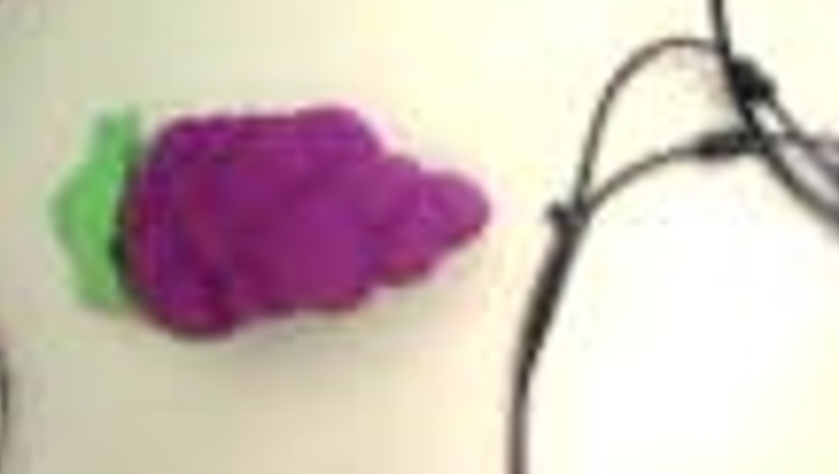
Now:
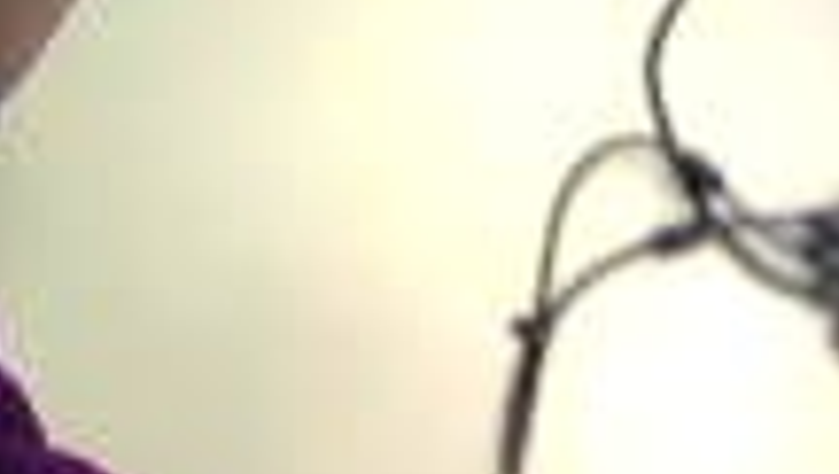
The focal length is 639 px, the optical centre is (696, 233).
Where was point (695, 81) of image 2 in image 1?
[752, 7]
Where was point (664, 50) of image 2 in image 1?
out of view
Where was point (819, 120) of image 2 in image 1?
out of view
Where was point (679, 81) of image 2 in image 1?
out of view
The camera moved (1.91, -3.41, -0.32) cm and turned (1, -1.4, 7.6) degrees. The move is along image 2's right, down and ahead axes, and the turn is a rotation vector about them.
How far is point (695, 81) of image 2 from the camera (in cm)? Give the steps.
In image 1: (752, 7)
Lens distortion: too large to triangulate
Depth ≈ 27.4 cm
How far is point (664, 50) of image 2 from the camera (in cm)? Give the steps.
In image 1: out of view, so can't triangulate
Depth ≈ 27.1 cm
